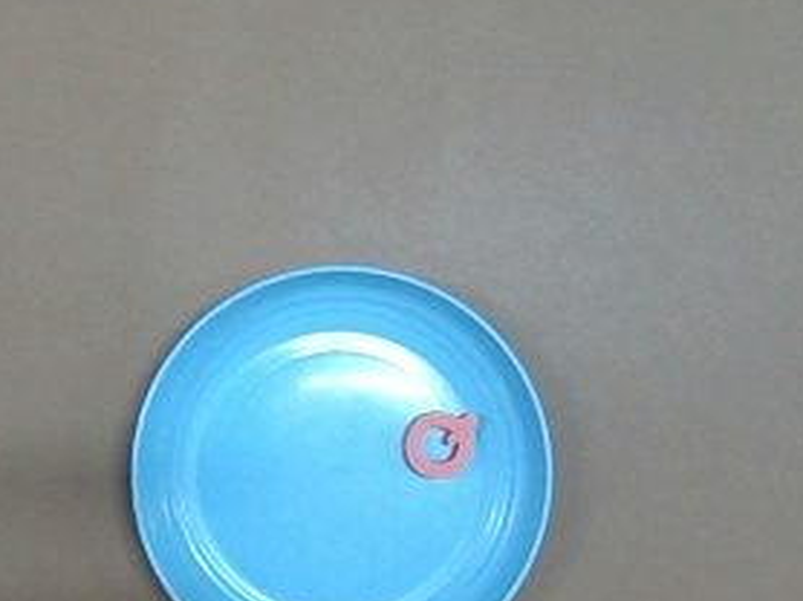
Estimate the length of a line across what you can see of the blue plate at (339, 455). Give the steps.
Physical size ≈ 19.6 cm
Edge pixels: (134, 475), (550, 475)
Size in the image = 550 - 134 = 416 px
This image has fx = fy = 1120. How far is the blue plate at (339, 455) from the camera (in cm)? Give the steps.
Distance = focal length * physical size / size in the image = 1120 * 19.6 / 416 = 52.8 cm
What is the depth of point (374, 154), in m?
0.54
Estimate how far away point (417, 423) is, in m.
0.54
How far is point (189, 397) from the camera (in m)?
0.53
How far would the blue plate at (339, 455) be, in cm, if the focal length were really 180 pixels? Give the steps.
Distance = focal length * physical size / size in the image = 180 * 19.6 / 416 = 8.5 cm
